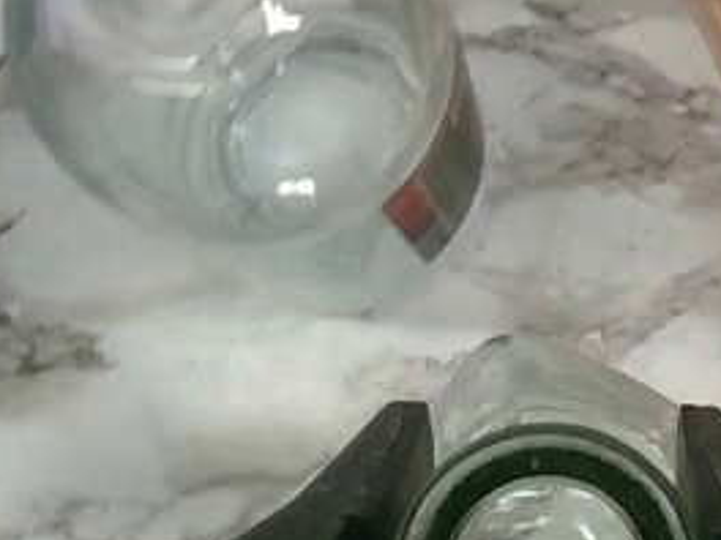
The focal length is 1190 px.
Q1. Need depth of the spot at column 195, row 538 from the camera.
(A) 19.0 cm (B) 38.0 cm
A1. B

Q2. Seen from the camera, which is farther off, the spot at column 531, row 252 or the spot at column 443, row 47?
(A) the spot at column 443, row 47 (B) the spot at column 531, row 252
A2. B

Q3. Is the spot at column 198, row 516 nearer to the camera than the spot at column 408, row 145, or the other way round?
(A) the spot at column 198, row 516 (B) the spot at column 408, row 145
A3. B

